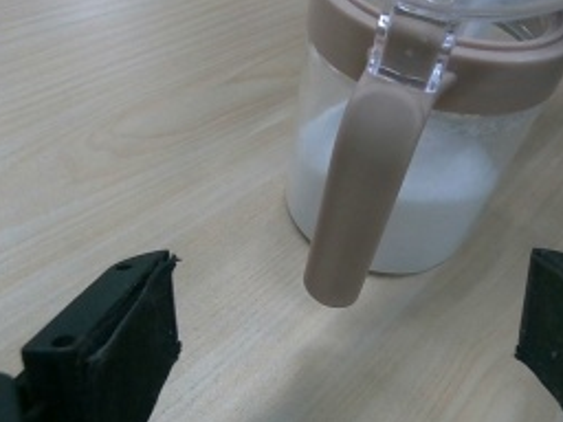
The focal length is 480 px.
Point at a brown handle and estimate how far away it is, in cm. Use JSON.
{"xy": [388, 108], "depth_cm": 10.2}
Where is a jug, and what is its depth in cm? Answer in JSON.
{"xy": [436, 62], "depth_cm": 10.2}
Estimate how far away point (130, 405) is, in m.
0.077
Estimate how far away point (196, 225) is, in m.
0.188
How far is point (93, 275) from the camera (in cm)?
16.5
